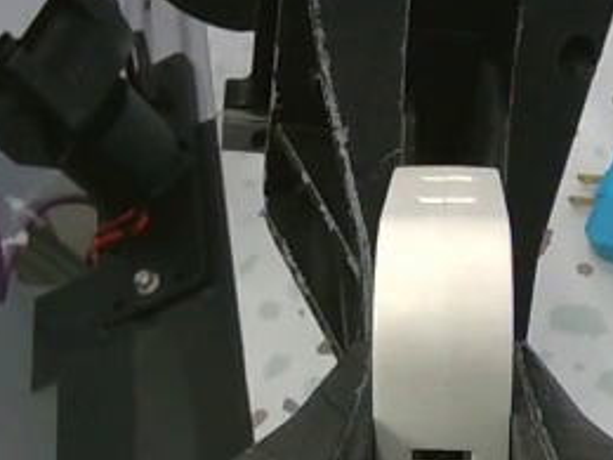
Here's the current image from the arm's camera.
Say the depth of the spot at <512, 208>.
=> Looks like 0.166 m.
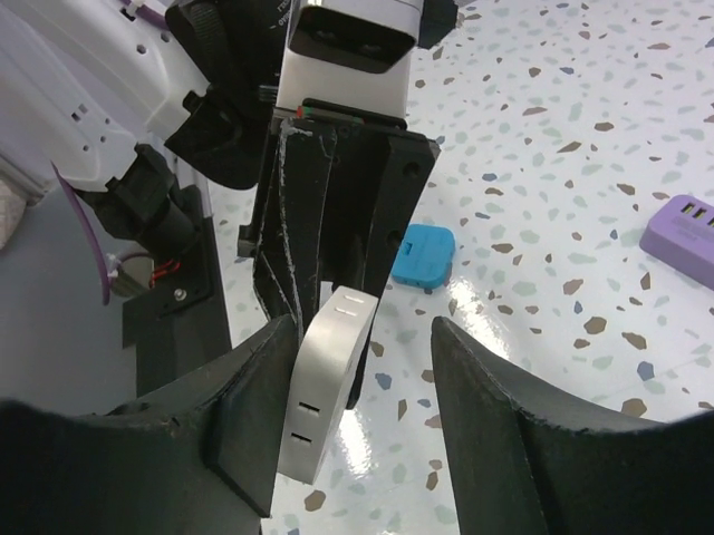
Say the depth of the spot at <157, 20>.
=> Looks like 0.257 m.
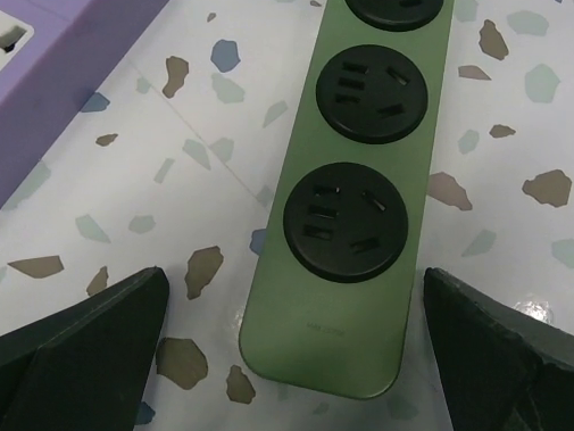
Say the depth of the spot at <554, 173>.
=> Looks like 0.163 m.
